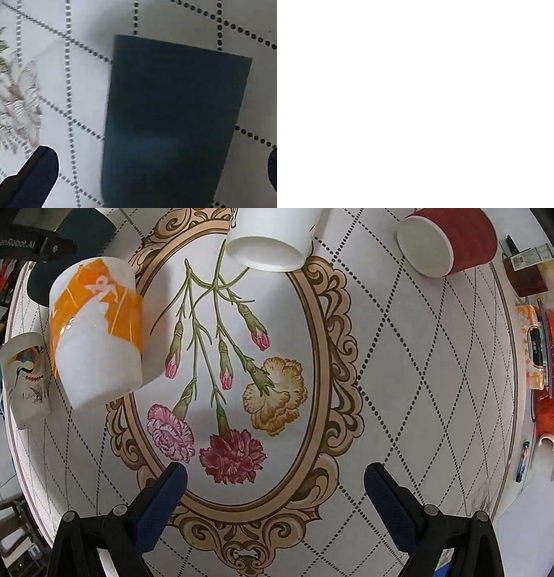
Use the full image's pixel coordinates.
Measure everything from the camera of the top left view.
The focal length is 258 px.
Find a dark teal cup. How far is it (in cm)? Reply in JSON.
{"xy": [169, 135], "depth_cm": 11.5}
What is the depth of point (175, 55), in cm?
10.7
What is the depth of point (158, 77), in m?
0.110
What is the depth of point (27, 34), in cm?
20.3
